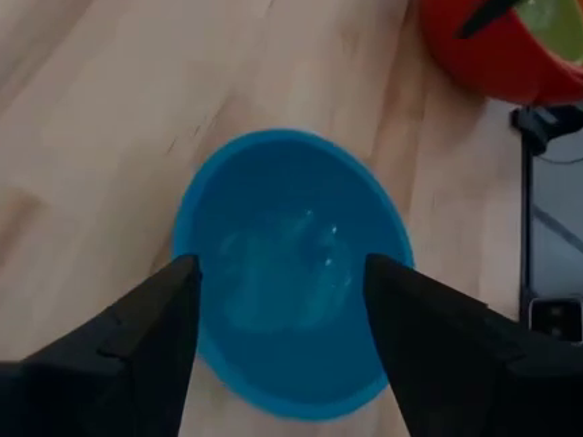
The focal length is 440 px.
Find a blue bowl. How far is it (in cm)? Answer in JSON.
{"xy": [285, 273], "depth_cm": 29.4}
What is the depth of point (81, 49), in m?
0.282
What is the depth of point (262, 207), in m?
0.292
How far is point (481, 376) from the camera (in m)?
0.063
